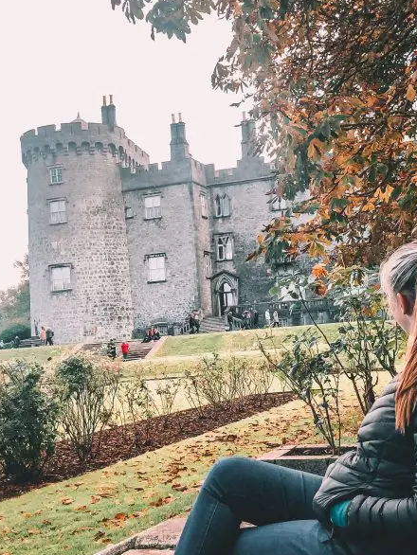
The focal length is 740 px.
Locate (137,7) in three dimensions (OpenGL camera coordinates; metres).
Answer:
(-0.46, 1.78, -4.94)

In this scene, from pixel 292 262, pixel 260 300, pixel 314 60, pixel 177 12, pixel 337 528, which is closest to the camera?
pixel 337 528

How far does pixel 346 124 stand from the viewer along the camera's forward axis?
6.01 m

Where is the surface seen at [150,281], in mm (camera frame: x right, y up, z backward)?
(-3456, -269, -44227)

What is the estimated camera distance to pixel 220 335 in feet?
111

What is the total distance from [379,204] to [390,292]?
12.7 ft

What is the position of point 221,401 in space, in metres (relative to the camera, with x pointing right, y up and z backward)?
(0.26, -2.47, -14.61)

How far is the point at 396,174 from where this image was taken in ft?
19.2

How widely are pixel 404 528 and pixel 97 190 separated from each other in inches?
1682

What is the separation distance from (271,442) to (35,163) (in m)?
37.6

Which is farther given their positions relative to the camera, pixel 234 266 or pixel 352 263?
pixel 234 266

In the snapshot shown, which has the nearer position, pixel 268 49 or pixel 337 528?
pixel 337 528

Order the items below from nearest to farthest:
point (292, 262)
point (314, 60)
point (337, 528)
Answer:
point (337, 528), point (292, 262), point (314, 60)

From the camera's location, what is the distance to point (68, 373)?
10.4 m

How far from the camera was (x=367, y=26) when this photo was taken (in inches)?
244

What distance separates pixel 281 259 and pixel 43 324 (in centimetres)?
3879

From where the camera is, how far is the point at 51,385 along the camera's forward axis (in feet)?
31.0

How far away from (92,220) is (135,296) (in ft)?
17.0

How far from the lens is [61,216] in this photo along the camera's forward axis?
4358cm

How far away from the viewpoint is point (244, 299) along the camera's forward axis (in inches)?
1761

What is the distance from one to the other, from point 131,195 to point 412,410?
43.6 m

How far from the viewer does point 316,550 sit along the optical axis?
216cm

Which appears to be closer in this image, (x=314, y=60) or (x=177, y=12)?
(x=177, y=12)
